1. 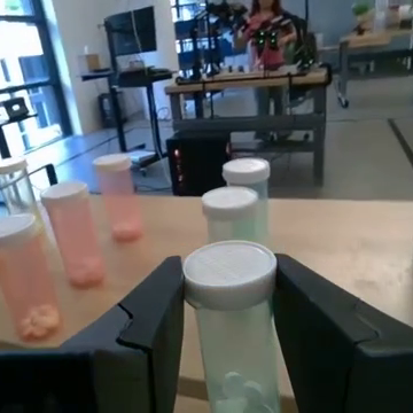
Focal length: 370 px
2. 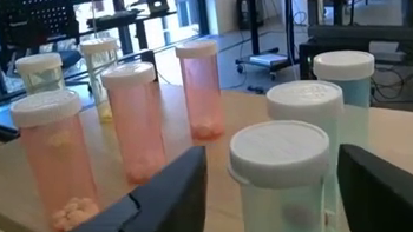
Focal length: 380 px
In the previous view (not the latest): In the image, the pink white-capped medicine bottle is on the left.
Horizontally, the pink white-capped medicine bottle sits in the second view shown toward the left.
